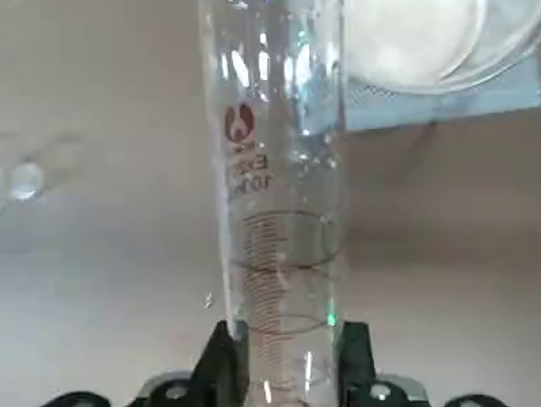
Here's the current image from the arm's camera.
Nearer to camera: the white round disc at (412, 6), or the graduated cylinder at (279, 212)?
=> the graduated cylinder
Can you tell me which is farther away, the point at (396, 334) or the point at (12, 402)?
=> the point at (12, 402)
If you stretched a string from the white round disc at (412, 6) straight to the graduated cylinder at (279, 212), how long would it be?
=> roughly 18.4 cm
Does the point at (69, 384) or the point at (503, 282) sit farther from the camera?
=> the point at (69, 384)
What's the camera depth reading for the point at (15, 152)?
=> roughly 46.4 cm
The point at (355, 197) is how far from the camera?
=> roughly 41.9 cm
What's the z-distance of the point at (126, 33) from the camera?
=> roughly 43.0 cm
